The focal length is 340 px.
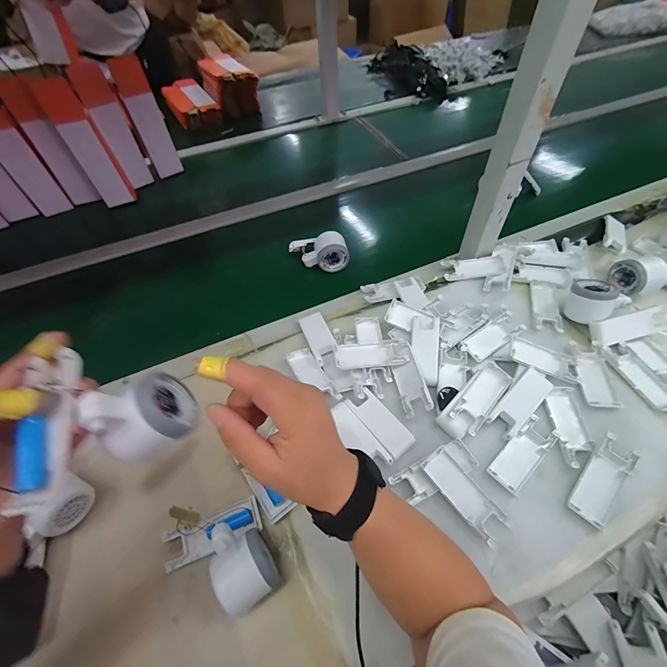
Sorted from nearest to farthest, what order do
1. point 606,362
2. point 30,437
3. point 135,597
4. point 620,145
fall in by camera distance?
1. point 30,437
2. point 135,597
3. point 606,362
4. point 620,145

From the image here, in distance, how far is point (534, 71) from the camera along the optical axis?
1.260 ft

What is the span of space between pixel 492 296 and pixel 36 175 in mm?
963

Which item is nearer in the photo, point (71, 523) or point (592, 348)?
point (71, 523)

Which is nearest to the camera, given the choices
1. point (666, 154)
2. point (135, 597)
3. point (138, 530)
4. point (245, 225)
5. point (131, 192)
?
point (135, 597)

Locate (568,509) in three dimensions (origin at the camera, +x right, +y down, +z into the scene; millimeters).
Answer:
(262, 196, 375)

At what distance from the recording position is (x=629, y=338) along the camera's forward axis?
491 millimetres

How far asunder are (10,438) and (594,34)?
77.25 inches

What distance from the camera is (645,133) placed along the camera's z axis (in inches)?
45.66

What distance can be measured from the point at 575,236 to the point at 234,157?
0.838 m

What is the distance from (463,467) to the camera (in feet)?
1.345

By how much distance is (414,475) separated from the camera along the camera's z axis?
40.8 centimetres

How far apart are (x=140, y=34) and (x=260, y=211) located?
0.766 metres

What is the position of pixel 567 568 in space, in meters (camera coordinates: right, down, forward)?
(0.242, 0.243, 0.347)

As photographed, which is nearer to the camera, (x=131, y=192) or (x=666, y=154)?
(x=131, y=192)

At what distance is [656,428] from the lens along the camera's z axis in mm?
410

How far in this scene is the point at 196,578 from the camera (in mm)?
356

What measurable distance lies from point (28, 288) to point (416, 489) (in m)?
0.754

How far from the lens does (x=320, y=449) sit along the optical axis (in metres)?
0.219

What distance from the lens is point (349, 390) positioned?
0.467 metres

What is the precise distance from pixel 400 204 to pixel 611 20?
1.202 meters

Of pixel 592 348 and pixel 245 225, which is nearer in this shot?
pixel 592 348

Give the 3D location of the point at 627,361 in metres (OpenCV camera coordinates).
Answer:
(0.413, 0.039, 0.471)
